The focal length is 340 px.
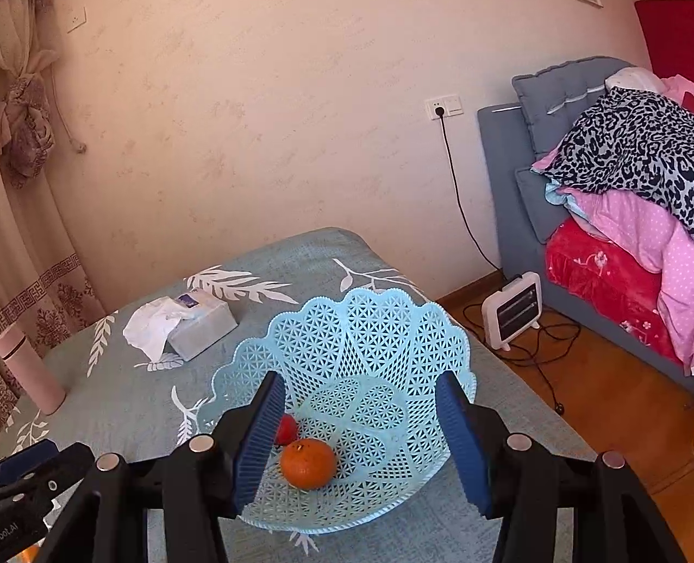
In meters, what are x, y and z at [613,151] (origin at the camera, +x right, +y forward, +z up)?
(0.995, 0.892, 0.509)

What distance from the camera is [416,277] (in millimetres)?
1447

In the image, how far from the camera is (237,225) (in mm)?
1138

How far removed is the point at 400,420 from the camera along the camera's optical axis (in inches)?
9.40

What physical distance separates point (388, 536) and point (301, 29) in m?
1.36

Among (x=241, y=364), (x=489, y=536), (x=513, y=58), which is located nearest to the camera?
(x=489, y=536)

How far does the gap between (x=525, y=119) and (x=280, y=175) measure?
3.499 feet

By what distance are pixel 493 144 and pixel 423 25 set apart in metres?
0.61

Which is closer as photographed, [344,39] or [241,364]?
[241,364]

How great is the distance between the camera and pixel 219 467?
0.225 feet

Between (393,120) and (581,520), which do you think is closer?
(581,520)

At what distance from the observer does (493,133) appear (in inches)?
49.69

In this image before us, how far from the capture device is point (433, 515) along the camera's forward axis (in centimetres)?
16.6

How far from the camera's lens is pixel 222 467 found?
0.225ft

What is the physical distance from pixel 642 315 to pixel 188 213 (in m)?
1.61

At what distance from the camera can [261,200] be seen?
1.14 m

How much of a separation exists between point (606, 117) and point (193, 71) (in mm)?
1591

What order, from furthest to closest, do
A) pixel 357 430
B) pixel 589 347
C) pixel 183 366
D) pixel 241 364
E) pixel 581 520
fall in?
pixel 589 347 → pixel 183 366 → pixel 241 364 → pixel 357 430 → pixel 581 520

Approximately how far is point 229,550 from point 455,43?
166.2cm

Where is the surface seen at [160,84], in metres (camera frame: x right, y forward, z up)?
(-0.646, 0.876, 0.687)

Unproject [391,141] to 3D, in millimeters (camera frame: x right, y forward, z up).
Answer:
(167, 1211, 543)

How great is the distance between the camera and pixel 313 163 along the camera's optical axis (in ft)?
3.78

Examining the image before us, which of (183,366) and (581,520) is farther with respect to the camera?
(183,366)
